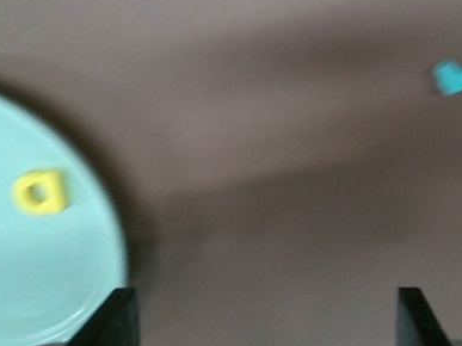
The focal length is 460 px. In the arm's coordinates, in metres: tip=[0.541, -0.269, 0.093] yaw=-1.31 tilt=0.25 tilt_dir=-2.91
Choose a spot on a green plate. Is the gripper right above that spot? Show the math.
Green plate: at (8, 279)
Where the gripper would land: (279, 177)
Offset right in the picture ≈ -0.161 m
Offset up in the picture ≈ -0.059 m
Picture right, in the arm's axes = (cos(yaw), sin(yaw)) = (cos(-1.31), sin(-1.31)) = (0.258, -0.966)
Picture up, in the arm's axes = (-sin(yaw), cos(yaw)) = (0.966, 0.258)
Move = offset right · picture right + offset up · picture up = -0.161 · (0.258, -0.966) + (-0.059) · (0.966, 0.258) = (-0.099, 0.140) m
Target = tip + move = (0.541, -0.269) + (-0.099, 0.140) = (0.442, -0.129) m
Length of the move = √((-0.099)² + 0.140²) = 0.171 m
Lined up (within 0.02 m)? 0.171 ≥ 0.02, so no
